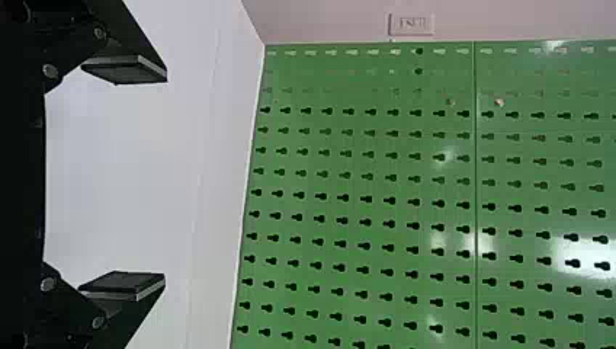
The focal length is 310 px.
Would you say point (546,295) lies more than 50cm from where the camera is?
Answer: yep
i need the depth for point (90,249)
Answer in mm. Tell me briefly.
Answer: The range from the camera to point (90,249) is 342mm.
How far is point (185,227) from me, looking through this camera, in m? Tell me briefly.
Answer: Looking through the camera, point (185,227) is about 0.506m away.
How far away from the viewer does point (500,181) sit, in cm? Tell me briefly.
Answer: The estimated depth of point (500,181) from the camera is 65.8cm.
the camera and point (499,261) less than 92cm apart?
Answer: yep
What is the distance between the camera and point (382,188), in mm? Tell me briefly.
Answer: The estimated depth of point (382,188) from the camera is 691mm.
